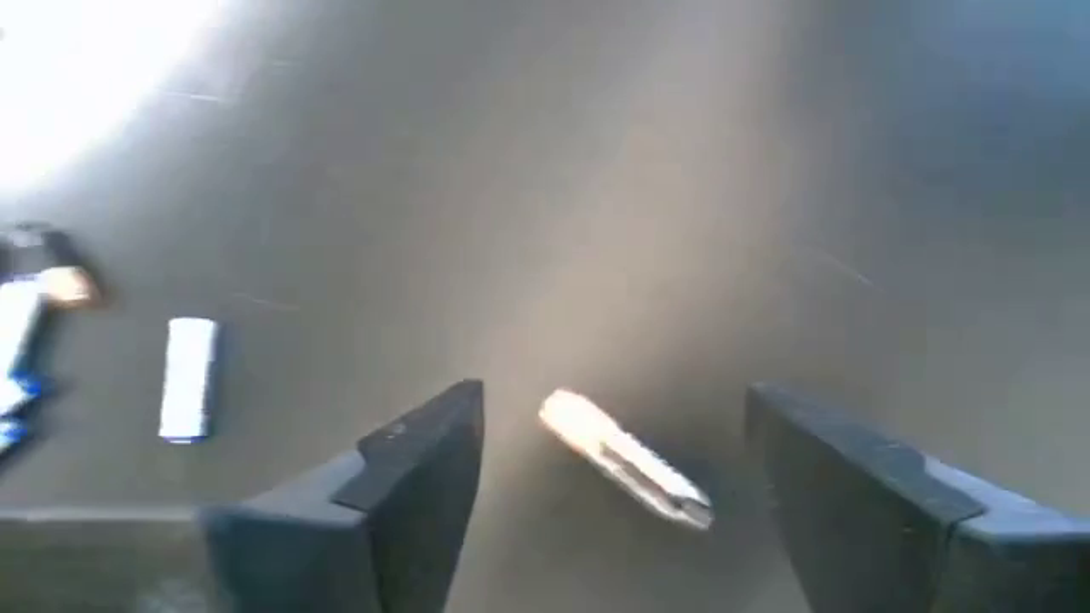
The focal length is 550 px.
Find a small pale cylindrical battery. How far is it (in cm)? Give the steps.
Location: (622, 458)
Edges: (546, 397), (708, 527)
Size in pixels = √((708 - 546)² + (527 - 397)²) = 208 px
True size ≈ 6.3 cm
Depth = focal length × true size / size in pixels = 550 × 6.3 / 208 = 16.7 cm
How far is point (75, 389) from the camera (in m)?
0.214
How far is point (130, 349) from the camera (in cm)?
21.3
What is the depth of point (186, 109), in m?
0.236
